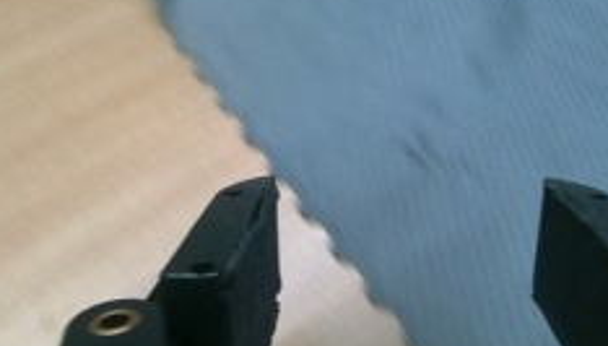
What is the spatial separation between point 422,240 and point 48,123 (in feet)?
0.338

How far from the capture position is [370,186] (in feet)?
0.468

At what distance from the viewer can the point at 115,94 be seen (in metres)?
0.162

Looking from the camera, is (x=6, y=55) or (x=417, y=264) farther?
(x=6, y=55)

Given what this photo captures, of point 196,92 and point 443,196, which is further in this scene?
point 196,92

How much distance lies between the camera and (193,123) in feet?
0.509

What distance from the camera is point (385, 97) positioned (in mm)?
159

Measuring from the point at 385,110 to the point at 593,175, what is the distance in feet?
0.190

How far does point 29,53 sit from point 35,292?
0.076 meters

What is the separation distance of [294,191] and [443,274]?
0.042 metres

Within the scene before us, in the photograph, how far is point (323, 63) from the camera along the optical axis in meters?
0.167

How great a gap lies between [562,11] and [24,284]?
0.171 m

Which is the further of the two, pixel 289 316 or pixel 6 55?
pixel 6 55

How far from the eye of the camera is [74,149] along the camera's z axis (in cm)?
15.1

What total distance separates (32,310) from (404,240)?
84 millimetres

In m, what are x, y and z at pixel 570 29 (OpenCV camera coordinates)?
(0.084, -0.045, 0.172)

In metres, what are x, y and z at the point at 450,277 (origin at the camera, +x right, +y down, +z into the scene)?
(0.034, 0.024, 0.128)

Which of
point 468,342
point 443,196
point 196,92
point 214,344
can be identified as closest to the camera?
point 214,344

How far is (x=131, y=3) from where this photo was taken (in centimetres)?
18.2

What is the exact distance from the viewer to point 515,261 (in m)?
0.129

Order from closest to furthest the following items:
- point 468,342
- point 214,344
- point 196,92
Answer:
1. point 214,344
2. point 468,342
3. point 196,92

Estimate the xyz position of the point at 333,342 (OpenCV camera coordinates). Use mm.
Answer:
(7, 37, 121)

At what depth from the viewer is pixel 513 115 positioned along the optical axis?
6.06 inches
